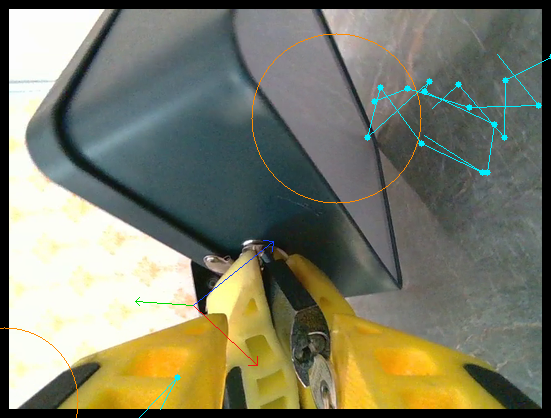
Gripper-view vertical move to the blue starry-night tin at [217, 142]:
Up
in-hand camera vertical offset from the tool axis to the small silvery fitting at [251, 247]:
0.4 centimeters up
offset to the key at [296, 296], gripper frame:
0.5 centimeters right / 0.5 centimeters up / 0.7 centimeters forward
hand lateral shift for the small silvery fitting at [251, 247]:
1.1 centimeters left
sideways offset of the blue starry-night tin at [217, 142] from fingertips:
1.6 centimeters left
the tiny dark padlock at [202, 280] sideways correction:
4.6 centimeters left
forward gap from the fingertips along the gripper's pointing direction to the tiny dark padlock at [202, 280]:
8.8 centimeters
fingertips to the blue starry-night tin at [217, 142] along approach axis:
1.5 centimeters
